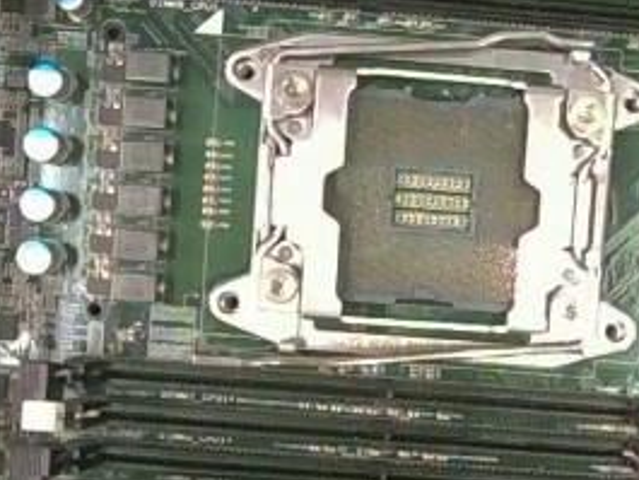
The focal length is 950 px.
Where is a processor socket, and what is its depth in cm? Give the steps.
Pixel: (430, 170)
Edges: (258, 188), (605, 202)
Apparent size = √((605 − 258)² + (202 − 188)²) = 347 px
Actual size ≈ 8.3 cm
Distance = focal length × actual size ÷ apparent size = 950 × 8.3 ÷ 347 = 22.7 cm
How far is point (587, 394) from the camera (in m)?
0.232
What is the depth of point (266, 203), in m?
0.227
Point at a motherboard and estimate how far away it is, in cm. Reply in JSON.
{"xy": [355, 206], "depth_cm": 22.7}
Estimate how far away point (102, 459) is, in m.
0.227
